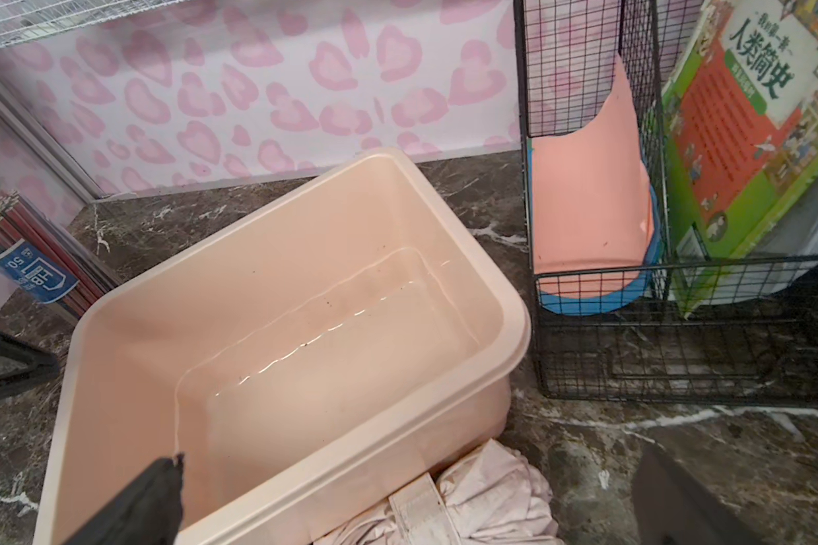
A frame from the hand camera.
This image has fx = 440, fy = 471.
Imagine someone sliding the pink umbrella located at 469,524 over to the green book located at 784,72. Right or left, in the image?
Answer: Right.
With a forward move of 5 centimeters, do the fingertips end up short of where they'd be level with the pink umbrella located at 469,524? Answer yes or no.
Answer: Yes.
